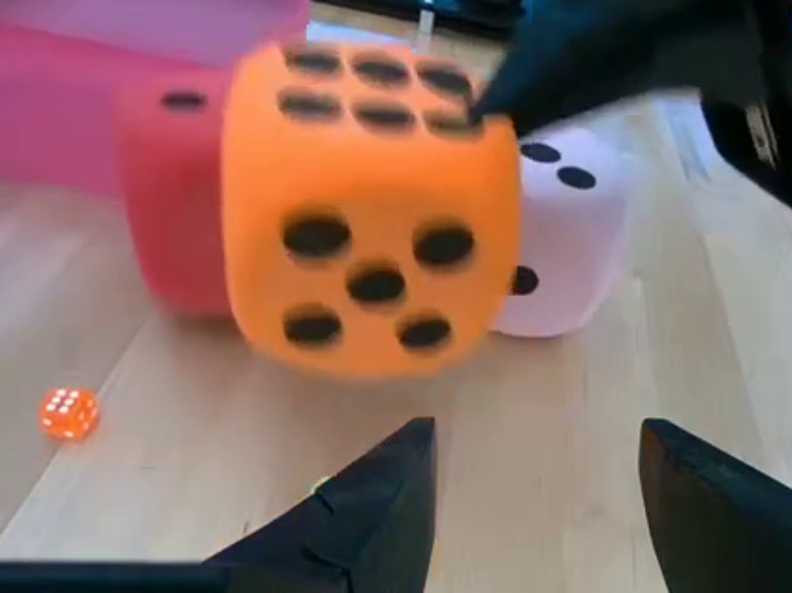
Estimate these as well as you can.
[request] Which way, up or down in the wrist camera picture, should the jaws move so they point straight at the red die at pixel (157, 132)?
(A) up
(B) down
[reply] A
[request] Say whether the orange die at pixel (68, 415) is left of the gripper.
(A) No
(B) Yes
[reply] B
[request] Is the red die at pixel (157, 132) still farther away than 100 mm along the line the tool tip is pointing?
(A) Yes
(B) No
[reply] A
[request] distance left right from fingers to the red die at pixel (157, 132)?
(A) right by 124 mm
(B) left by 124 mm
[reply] B
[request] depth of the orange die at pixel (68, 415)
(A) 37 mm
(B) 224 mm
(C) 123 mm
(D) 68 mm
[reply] B
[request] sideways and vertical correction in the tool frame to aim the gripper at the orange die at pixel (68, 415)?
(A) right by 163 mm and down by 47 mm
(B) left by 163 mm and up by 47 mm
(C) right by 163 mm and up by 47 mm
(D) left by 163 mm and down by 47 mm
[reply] D
